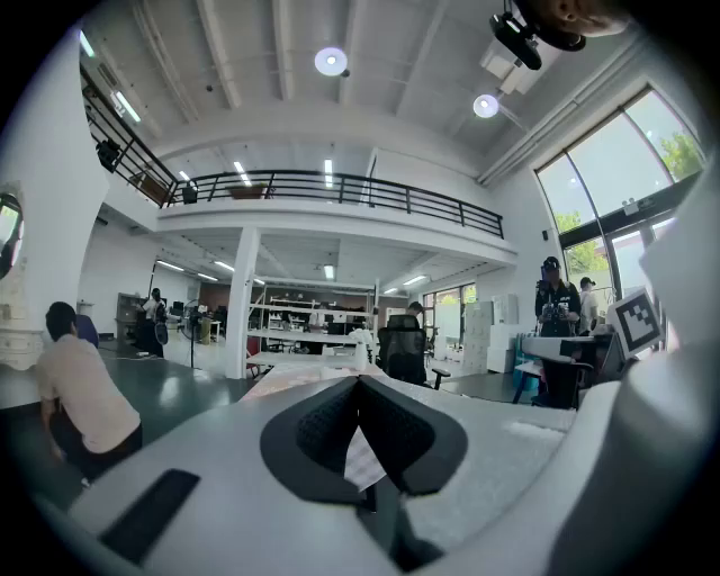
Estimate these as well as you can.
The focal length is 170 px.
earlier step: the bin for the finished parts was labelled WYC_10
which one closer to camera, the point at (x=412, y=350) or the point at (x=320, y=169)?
the point at (x=412, y=350)

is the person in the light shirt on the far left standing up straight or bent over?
bent over

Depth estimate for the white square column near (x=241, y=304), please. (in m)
2.17 metres

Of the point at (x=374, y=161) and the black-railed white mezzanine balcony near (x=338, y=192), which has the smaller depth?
the black-railed white mezzanine balcony near (x=338, y=192)

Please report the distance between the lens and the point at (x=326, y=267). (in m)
3.92 metres

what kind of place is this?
a big indoor workshop or office space

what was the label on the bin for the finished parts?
the bin for the finished parts was labelled WYC_10.

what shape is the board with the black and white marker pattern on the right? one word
square

